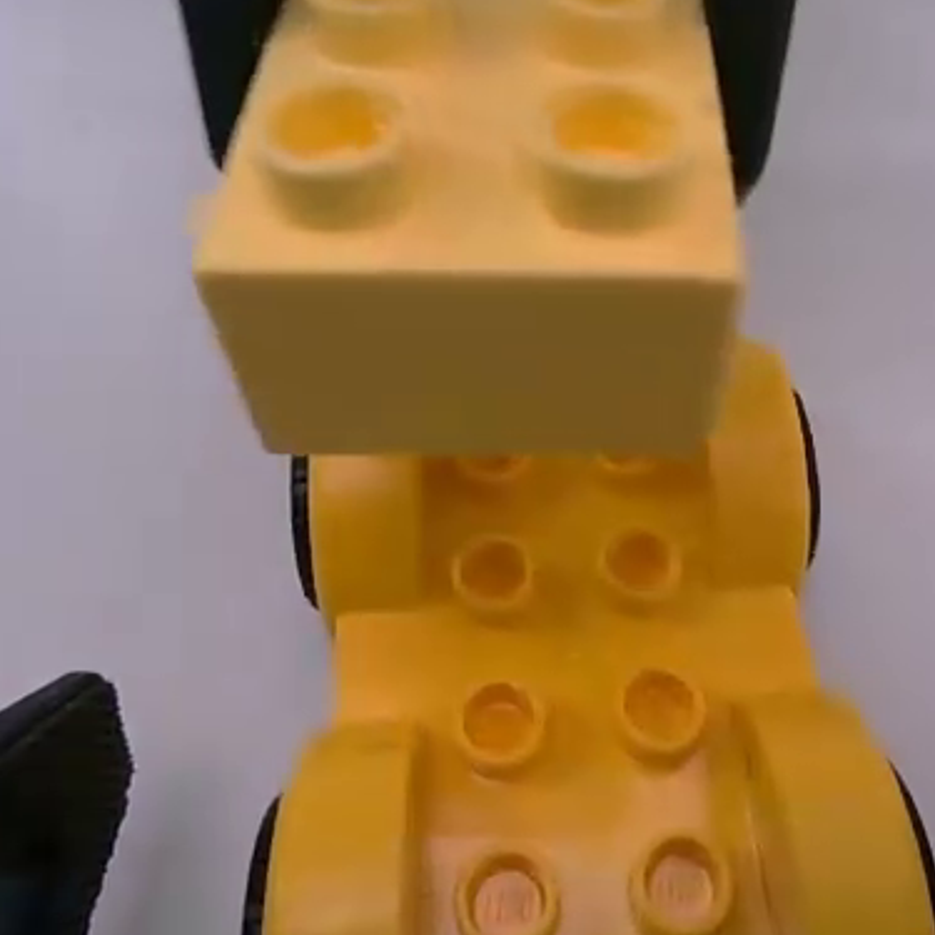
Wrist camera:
L/R offset to the paler yellow block at pixel (472,243) from the tips? Tell me briefly.
Roughly 0.7 centimeters left for the paler yellow block at pixel (472,243).
Teleop question: on the wrist feed, do I drive up or down to aim at the paler yellow block at pixel (472,243)? Tell me briefly.
Up, as the camera sees it.
